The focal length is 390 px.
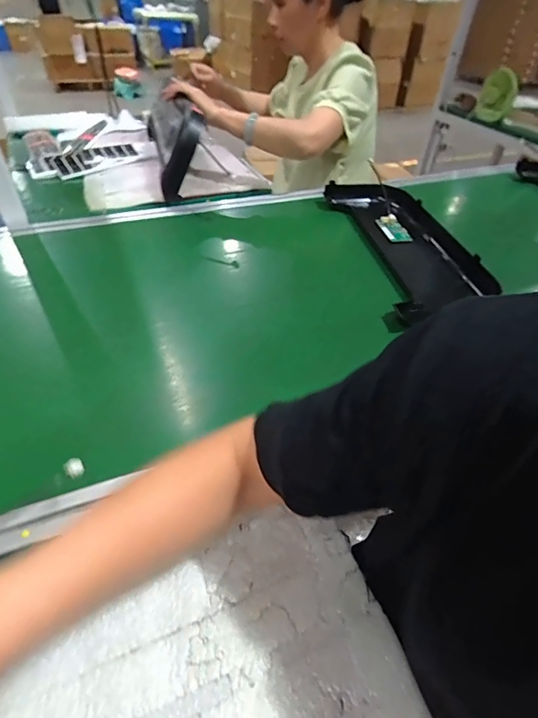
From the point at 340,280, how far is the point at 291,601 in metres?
0.54

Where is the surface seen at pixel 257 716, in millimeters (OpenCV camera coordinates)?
(-8, 255, 280)

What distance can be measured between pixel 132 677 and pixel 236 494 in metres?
0.15

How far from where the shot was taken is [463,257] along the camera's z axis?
0.71 metres

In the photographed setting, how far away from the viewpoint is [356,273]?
73.3 cm

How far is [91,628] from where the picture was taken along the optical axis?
312 mm

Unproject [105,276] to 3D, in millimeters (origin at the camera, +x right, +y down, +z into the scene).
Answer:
(-289, -145, 693)

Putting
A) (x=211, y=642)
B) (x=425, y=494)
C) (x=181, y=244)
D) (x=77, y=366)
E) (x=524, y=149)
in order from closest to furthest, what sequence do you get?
(x=425, y=494) → (x=211, y=642) → (x=77, y=366) → (x=181, y=244) → (x=524, y=149)

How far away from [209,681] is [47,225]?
0.81 meters

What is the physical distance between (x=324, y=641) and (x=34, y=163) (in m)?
1.22

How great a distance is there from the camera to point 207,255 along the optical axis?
0.75m

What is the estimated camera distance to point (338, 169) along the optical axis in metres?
1.09

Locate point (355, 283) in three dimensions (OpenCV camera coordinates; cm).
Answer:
(16.0, -13.9, 72.1)

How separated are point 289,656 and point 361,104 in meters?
1.11

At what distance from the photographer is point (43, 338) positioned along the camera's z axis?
58.4cm

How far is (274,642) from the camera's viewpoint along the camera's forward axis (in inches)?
12.23

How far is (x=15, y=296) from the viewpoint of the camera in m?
0.64

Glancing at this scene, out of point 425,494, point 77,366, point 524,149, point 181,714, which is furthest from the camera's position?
point 524,149

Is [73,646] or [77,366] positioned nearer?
[73,646]

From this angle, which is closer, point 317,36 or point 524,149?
point 317,36

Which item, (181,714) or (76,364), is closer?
(181,714)

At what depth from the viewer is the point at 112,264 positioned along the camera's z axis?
2.351 feet

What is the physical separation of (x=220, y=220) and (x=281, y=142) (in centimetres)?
22.9
